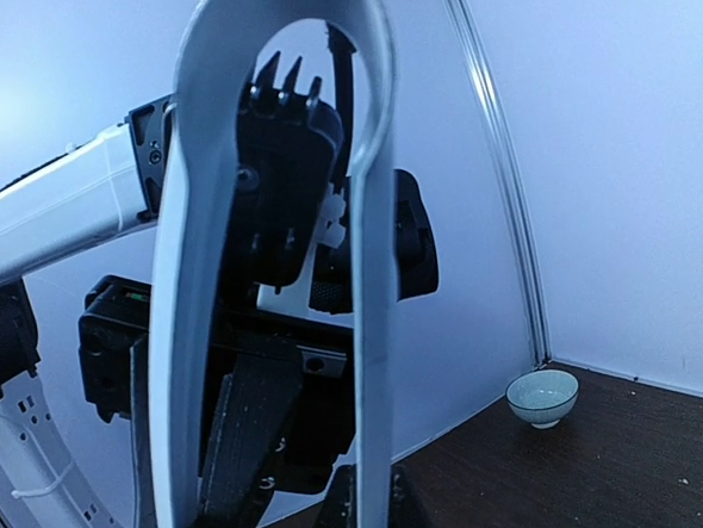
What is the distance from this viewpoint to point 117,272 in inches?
18.31

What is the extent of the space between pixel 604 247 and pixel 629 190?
11.0 cm

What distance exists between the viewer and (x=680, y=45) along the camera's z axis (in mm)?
347

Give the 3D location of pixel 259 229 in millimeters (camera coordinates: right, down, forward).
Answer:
(-21, -8, 91)

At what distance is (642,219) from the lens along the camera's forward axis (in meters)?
0.492

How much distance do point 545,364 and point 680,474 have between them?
0.424 metres

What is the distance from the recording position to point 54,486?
223 mm

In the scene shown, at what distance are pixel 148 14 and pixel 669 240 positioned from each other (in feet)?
2.656

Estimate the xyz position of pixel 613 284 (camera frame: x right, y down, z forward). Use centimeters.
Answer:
(43.1, 3.3, 57.2)

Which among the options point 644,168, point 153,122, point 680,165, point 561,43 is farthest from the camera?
point 561,43

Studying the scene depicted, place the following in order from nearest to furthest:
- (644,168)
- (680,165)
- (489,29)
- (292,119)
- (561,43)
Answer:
(292,119) < (680,165) < (644,168) < (561,43) < (489,29)

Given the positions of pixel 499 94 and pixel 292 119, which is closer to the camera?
pixel 292 119

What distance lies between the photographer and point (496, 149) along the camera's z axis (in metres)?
0.692

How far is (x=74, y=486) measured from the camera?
0.242 metres

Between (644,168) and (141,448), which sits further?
(644,168)

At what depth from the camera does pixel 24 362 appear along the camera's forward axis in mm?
240

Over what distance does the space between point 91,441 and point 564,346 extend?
2.701 feet

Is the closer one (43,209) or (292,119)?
(292,119)

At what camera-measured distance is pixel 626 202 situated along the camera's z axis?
0.511 meters

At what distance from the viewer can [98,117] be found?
17.03 inches

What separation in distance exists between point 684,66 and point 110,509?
3.326 feet

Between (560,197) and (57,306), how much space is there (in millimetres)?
785

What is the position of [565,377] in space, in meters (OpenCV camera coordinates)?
(0.323, 0.172, 0.537)
